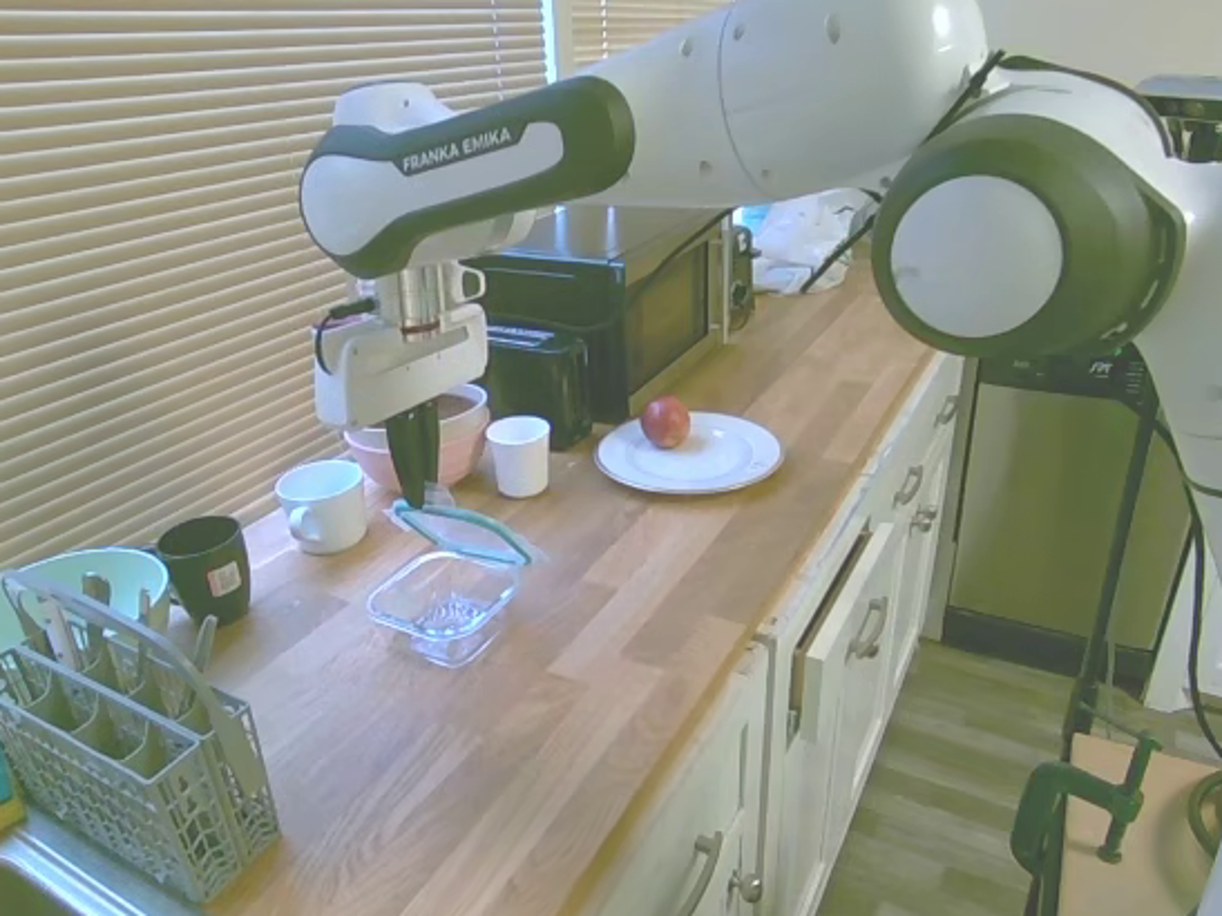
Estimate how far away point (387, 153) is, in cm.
54.4
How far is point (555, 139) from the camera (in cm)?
48.8
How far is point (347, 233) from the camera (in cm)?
57.2
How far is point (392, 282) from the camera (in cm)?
70.1
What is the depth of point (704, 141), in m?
0.475
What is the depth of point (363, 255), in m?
0.579
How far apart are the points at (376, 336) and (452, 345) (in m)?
0.102
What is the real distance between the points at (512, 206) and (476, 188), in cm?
2.5
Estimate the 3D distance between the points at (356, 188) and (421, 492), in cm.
31.6
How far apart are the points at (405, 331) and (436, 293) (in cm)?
4.1
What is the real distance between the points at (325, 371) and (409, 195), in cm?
19.3
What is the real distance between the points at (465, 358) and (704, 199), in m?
0.353
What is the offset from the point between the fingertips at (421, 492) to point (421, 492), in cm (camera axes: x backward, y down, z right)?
1.3, 0.0, 0.2
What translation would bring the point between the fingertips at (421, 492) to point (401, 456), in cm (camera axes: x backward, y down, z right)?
2.4, -3.3, -1.4
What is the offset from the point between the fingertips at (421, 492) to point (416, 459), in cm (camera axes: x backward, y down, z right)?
3.2, -3.0, 0.1
